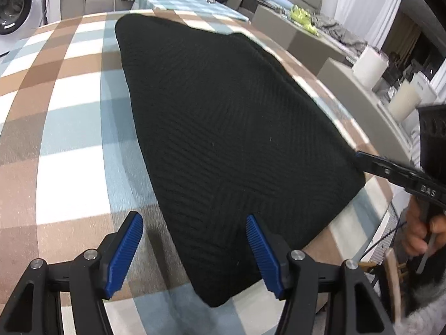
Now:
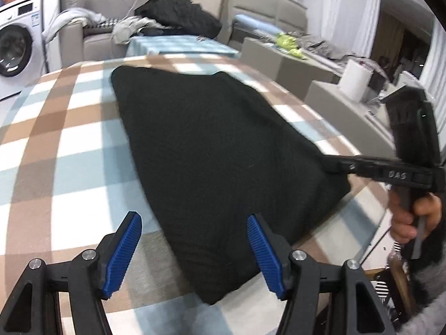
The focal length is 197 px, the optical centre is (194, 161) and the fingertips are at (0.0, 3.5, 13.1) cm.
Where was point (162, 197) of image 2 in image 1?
[163, 166]
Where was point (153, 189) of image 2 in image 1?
[154, 154]
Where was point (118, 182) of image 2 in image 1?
[116, 141]
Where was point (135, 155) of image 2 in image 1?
[136, 112]
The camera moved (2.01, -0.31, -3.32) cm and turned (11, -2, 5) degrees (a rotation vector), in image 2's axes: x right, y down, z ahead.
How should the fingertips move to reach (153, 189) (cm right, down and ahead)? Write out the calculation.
In image 1: (154, 154)
Lens distortion: small
Without the rotation = (154, 154) rotated by (-11, 2, -5) degrees = (162, 195)
Parallax in x = 162 - 153 = 9 px, too small to triangulate
Depth by eye ≈ 18.1 cm
Right of the camera = (x - centre x) * depth / focal length = (153 - 194) * 18.1 / 197 = -3.8 cm
Down from the camera = (y - centre y) * depth / focal length = (189 - 161) * 18.1 / 197 = 2.6 cm
Offset = (right, down, depth) - fingertips = (-3.8, 2.6, 18.1) - (0.0, 3.5, 13.1) = (-3.8, -0.9, 5.0) cm
Between the fingers? no
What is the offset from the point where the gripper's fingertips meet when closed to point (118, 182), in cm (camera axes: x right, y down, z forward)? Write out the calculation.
In image 1: (116, 141)
Lens distortion: small
Without the rotation = (116, 141) rotated by (-11, 2, -5) degrees = (124, 185)
Parallax in x = 124 - 118 = 6 px, too small to triangulate
Depth by eye ≈ 22.1 cm
Right of the camera ≈ -9.0 cm
Down from the camera ≈ 2.5 cm
Offset = (right, down, depth) - fingertips = (-9.0, 2.5, 22.1) - (0.0, 3.5, 13.1) = (-9.0, -1.0, 9.0) cm
Between the fingers? no
